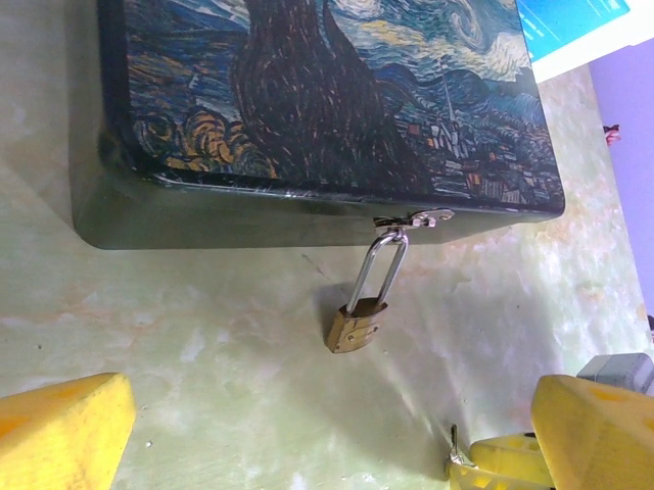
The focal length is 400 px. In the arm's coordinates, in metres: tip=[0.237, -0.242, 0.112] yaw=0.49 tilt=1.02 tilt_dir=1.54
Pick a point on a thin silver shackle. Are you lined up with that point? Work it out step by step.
Thin silver shackle: at (363, 276)
Where the gripper would land if lowered vertically: (185, 371)
Gap right in the image: about 0.066 m
Gap up in the image: about 0.045 m
Image right, in the arm's axes = (cos(yaw), sin(yaw)) = (cos(0.49), sin(0.49)) = (0.882, 0.471)
Image up, in the arm's axes = (-sin(yaw), cos(yaw)) = (-0.471, 0.882)
Move = gap right * image right + gap up * image up = 0.066 * (0.882, 0.471) + 0.045 * (-0.471, 0.882) = (0.037, 0.071) m
Target = tip + move = (0.237, -0.242) + (0.037, 0.071) = (0.274, -0.171) m
Distance to move = sqrt(0.037^2 + 0.071^2) = 0.080 m
Lined up (within 0.02 m)? 0.080 >= 0.02, so no
